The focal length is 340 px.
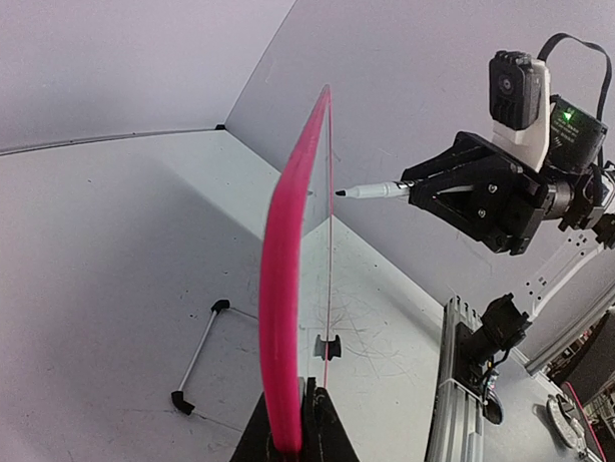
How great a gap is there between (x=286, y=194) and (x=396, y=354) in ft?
1.711

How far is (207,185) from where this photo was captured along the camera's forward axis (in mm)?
599

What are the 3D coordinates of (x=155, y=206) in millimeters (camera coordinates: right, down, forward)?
(-226, -36, 474)

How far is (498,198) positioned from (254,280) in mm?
344

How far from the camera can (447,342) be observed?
0.635 meters

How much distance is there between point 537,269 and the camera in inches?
26.54

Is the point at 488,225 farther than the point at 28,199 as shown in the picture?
No

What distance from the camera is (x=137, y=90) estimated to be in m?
0.557

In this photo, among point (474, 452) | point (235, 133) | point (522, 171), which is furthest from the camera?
point (235, 133)

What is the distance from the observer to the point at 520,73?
0.179 metres

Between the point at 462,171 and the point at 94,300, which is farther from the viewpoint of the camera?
the point at 94,300

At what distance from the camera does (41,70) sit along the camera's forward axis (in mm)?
355

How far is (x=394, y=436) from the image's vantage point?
379 millimetres

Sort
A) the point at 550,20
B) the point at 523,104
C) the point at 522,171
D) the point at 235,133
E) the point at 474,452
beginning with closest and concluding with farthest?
the point at 523,104, the point at 522,171, the point at 474,452, the point at 550,20, the point at 235,133

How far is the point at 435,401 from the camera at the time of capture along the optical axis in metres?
0.480

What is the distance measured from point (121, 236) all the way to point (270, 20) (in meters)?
0.632

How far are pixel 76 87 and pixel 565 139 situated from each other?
65.1 cm

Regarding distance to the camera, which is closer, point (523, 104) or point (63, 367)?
point (523, 104)

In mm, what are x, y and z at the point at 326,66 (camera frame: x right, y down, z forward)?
(47, -395, 757)

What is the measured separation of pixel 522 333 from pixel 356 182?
49.7 cm

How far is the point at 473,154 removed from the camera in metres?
0.233

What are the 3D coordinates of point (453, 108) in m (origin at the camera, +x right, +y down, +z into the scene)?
(0.321, -0.266, 0.670)

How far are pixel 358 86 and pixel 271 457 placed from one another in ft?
2.587
